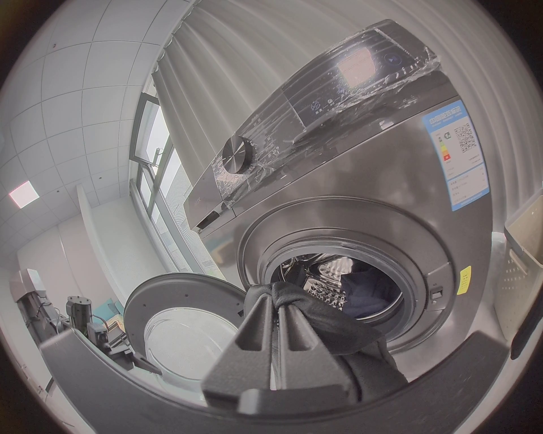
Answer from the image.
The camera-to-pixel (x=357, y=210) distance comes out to 17.0 centimeters.
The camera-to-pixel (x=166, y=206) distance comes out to 231.4 centimeters.
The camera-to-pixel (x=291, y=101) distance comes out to 15.3 centimeters.
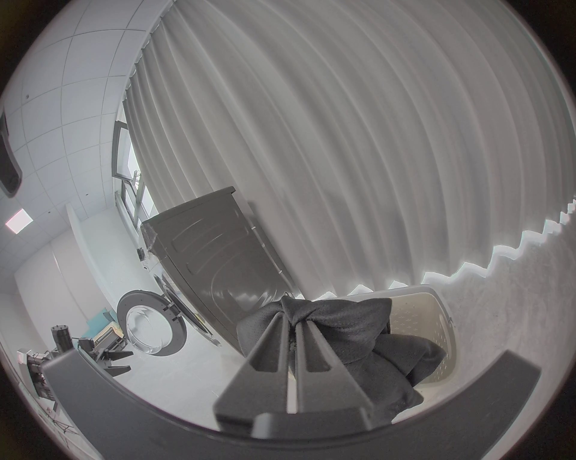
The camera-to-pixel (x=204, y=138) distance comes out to 77.8 centimeters.
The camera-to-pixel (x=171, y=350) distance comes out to 65.2 centimeters.
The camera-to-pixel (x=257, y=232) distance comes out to 71.7 centimeters.
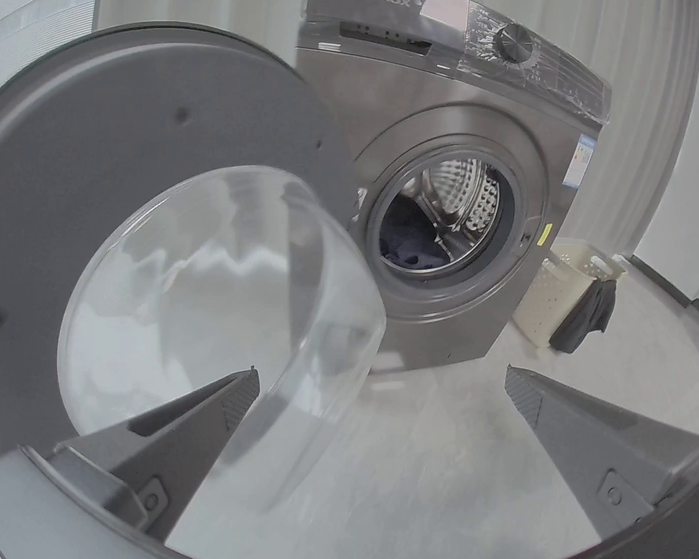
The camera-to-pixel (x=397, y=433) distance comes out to 60.9 centimeters.
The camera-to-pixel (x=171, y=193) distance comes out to 12.1 centimeters.
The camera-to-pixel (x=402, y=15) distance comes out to 21.5 centimeters.
